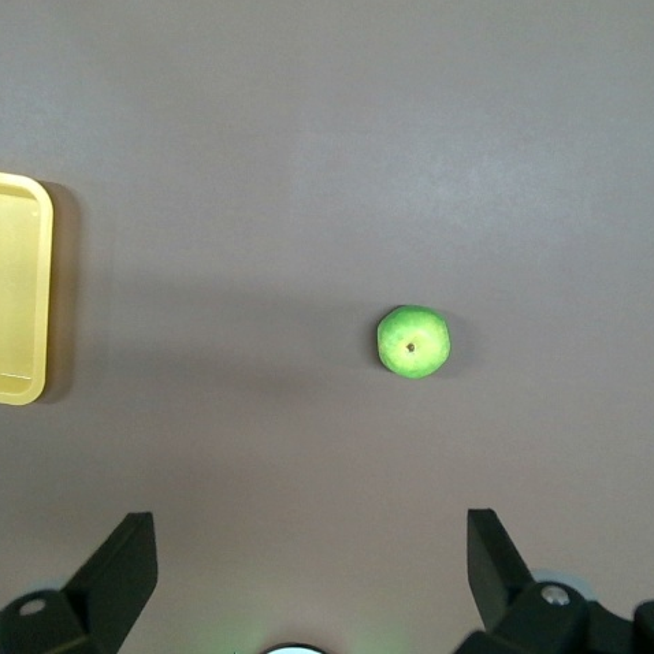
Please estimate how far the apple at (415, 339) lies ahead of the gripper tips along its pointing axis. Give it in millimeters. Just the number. 386
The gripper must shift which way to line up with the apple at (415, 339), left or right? right
